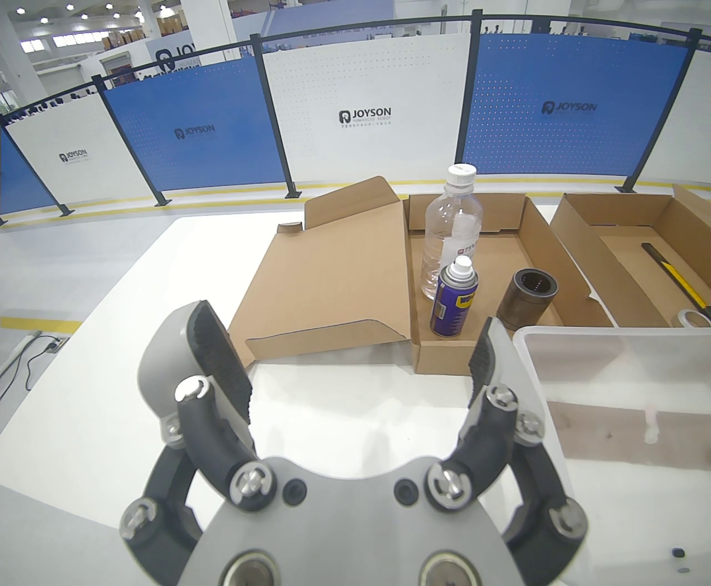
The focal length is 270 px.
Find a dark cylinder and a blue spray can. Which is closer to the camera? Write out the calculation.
Dark cylinder: at (531, 289), depth ≈ 33.1 cm
Blue spray can: at (457, 281), depth ≈ 28.8 cm
Depths: 28.8 < 33.1
Closer to the camera: blue spray can
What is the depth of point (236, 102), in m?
2.068
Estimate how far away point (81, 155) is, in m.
2.561
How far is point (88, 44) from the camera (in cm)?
250.1
